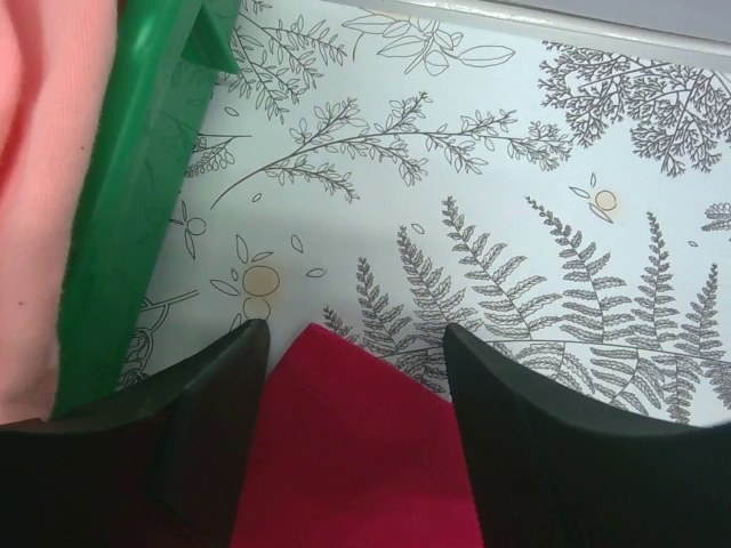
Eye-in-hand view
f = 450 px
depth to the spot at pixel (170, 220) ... 6 inches
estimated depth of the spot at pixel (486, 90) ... 6 inches
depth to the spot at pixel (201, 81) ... 6 inches
